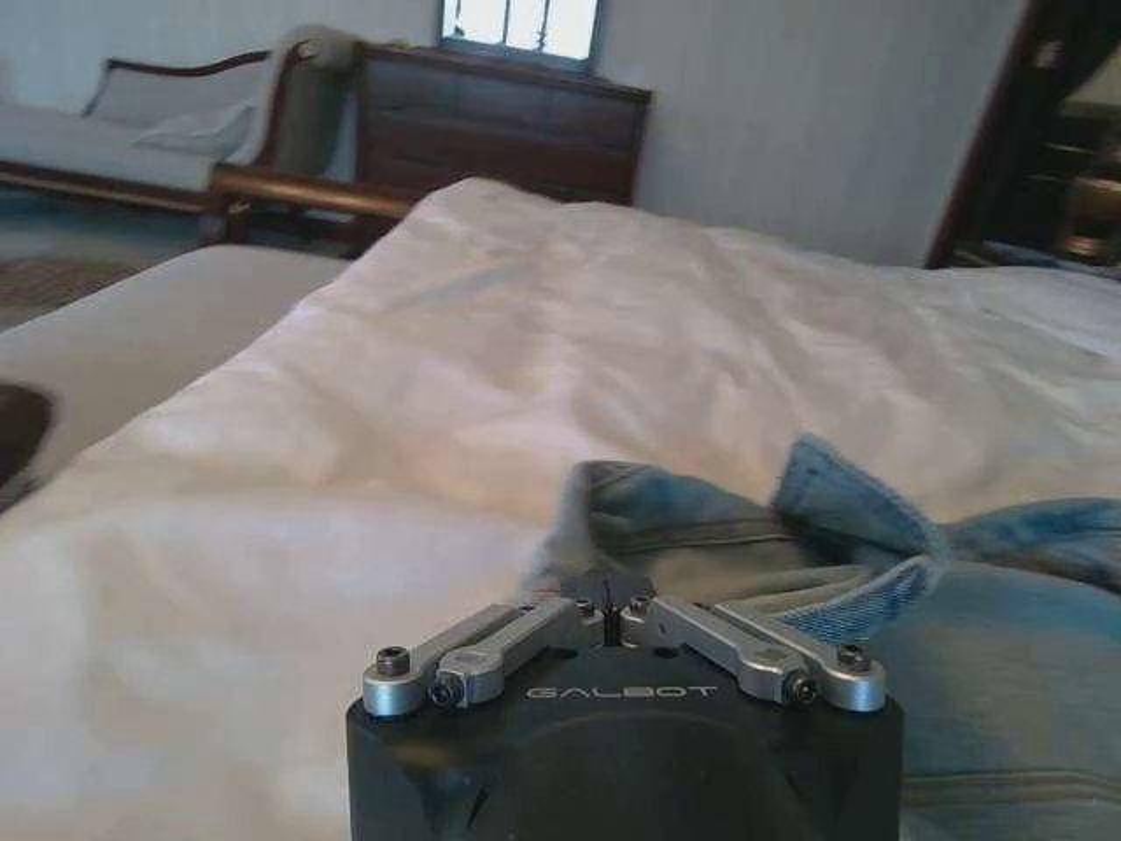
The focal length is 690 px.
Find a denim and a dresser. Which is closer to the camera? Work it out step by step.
Denim: pixel (990, 612), depth ≈ 35.9 cm
Dresser: pixel (445, 118), depth ≈ 274.6 cm
Comparison: 35.9 < 274.6
Answer: denim
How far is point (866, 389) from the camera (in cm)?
64.5
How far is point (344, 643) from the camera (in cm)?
27.0
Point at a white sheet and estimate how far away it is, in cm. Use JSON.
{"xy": [347, 486], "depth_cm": 37.0}
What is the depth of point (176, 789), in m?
0.205
